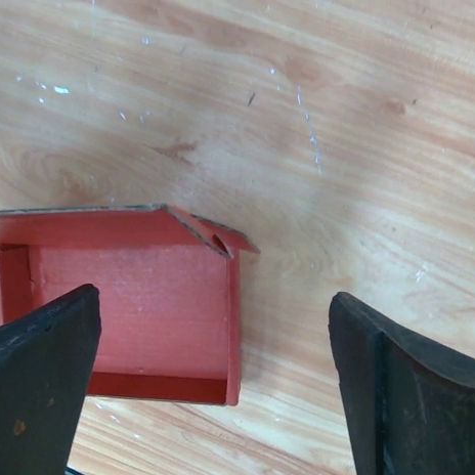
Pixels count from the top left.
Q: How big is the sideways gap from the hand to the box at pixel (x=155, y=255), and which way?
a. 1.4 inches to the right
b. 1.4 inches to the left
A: b
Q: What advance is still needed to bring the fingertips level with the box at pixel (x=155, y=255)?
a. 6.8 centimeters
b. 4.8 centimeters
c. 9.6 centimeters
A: a
